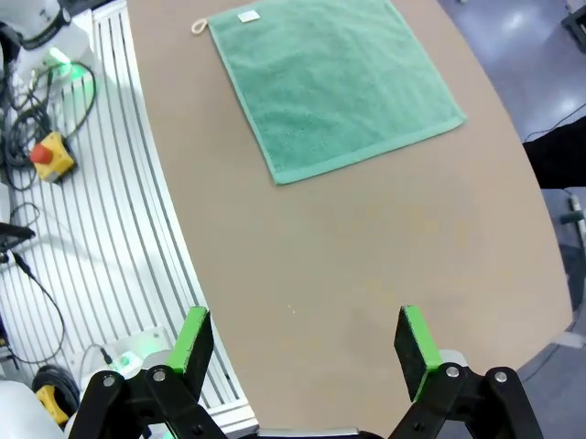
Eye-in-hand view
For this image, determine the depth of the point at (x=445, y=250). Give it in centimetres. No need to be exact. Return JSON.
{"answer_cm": 46}
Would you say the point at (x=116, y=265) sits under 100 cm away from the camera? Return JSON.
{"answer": true}
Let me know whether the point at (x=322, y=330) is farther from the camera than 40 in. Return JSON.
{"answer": false}
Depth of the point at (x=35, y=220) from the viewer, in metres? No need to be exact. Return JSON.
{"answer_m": 0.56}
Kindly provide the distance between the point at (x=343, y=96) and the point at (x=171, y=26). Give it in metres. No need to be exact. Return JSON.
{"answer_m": 0.33}
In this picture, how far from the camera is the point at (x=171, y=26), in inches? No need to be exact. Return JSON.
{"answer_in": 19}
